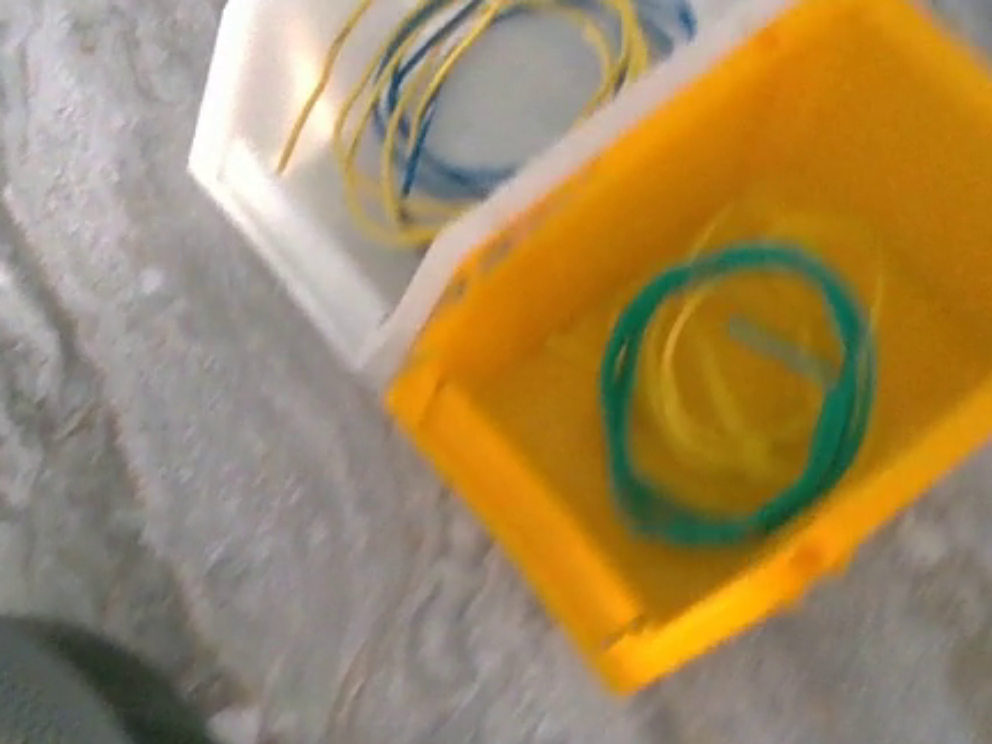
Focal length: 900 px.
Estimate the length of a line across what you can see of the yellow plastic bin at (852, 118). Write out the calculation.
Real size ≈ 12.2 cm
Opposite edges: (625, 136), (913, 499)
Size in pixels = sqrt((913 - 625)^2 + (499 - 136)^2) = 463 px
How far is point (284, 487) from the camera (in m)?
0.330
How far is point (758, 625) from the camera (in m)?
0.289
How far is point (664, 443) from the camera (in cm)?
28.9
